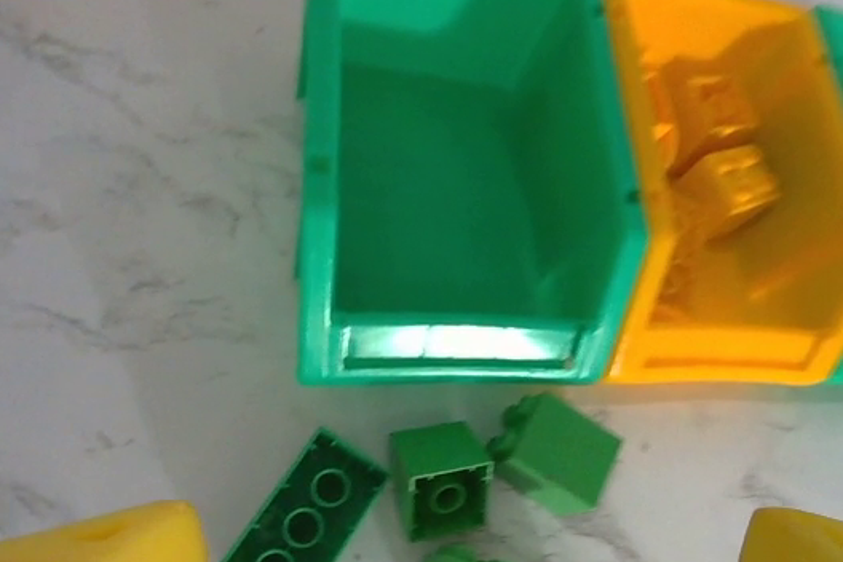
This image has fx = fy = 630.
As the image shows it, is the yellow-orange bin at pixel x=768, y=262 left or right of the studded green brick at pixel x=443, y=470? Format: JSON
Answer: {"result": "right"}
so is the long green lego at pixel x=283, y=554 more than 3 inches from the fingertips in a straight line or what? Format: JSON
Answer: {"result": true}
camera-relative depth of the yellow-orange bin at pixel x=768, y=262 versus the long green lego at pixel x=283, y=554: farther or closer? Format: JSON
Answer: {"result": "farther"}
In the photo, is the green bin at pixel x=474, y=235 further right or further left than the yellow-orange bin at pixel x=768, y=262? Format: JSON
Answer: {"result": "left"}
On the screen, which way vertically is the yellow-orange bin at pixel x=768, y=262 from the studded green brick at pixel x=443, y=470? Up or down? Format: JSON
Answer: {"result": "up"}
